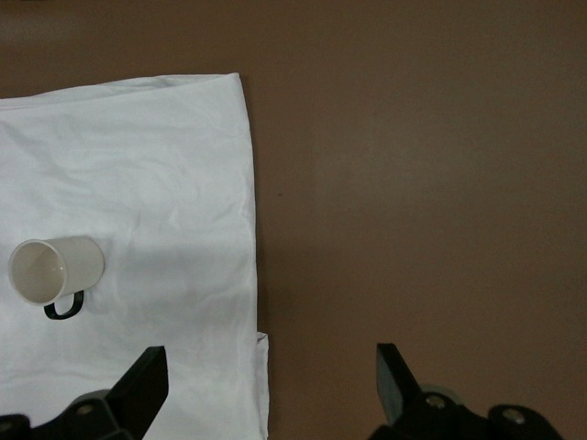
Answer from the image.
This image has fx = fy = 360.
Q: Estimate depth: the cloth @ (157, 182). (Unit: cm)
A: About 56.5 cm from the camera.
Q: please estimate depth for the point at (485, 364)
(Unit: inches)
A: 21.7 in from the camera.
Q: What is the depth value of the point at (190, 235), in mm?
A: That's 568 mm.
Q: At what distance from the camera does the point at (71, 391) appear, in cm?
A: Around 58.8 cm.
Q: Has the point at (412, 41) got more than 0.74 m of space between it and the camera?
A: no
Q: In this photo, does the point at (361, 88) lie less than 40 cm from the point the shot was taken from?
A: no
